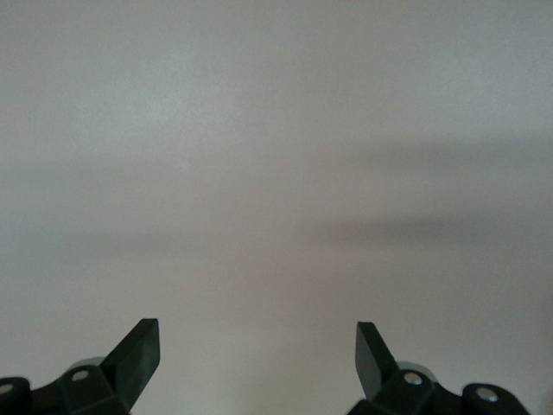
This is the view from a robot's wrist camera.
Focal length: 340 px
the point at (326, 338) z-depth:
44.9 cm
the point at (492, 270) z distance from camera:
40.7 cm
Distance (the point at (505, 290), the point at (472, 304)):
4.2 cm
